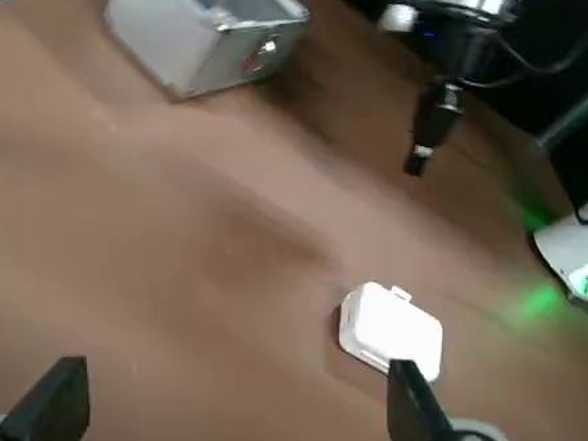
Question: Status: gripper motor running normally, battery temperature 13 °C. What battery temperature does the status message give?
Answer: The status message gives a battery temperature of 13 °C.

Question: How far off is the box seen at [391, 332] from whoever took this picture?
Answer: Around 530 millimetres.

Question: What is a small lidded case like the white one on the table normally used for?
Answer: It is normally used for storing or carrying small items.

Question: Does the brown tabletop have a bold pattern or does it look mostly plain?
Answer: The brown tabletop looks mostly plain, with some soft shadows and bright patches.

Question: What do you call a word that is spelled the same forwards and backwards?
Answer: A word spelled the same forwards and backwards is called a palindrome.

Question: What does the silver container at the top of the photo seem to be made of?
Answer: Shiny metal

